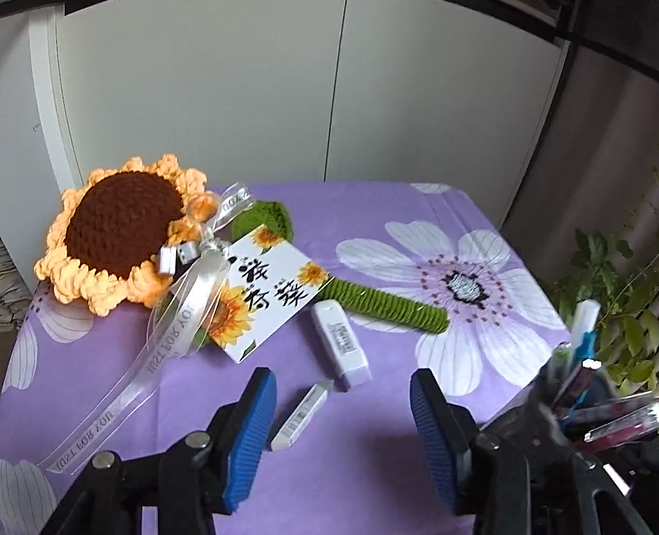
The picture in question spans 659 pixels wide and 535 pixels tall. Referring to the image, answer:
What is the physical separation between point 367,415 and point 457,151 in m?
0.647

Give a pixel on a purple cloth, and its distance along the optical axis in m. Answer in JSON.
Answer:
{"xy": [346, 507], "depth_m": 0.169}

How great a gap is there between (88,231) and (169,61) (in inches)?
14.61

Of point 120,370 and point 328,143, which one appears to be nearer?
point 120,370

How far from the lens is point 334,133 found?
610 millimetres

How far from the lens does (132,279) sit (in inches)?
9.98

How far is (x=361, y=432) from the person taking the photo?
0.210m

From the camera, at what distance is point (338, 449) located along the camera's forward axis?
0.656ft

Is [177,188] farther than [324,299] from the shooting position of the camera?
Yes

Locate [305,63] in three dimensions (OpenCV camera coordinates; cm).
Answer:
(-4.5, -35.3, 50.0)

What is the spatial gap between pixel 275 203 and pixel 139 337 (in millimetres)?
194

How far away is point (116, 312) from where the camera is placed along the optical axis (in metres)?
0.263

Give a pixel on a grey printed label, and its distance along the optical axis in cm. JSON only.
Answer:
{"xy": [300, 415], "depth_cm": 20.2}

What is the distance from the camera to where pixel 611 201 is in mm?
540

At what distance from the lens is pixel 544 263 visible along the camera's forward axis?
2.534 feet

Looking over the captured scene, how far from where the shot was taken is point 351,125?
23.77 inches

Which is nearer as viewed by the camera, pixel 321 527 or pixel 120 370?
pixel 321 527

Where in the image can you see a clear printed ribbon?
[165, 349]

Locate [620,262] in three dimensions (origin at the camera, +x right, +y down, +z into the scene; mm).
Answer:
(554, -22, 461)

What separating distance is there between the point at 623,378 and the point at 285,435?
0.658m
